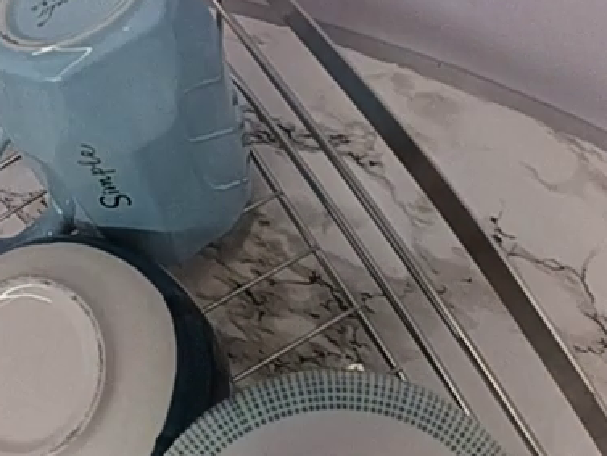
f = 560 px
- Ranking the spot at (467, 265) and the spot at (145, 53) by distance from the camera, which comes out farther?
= spot at (467, 265)
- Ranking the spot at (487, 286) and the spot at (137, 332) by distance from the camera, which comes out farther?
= spot at (487, 286)
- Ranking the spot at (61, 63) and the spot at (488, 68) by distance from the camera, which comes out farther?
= spot at (488, 68)
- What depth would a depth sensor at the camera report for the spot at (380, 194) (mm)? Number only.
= 266
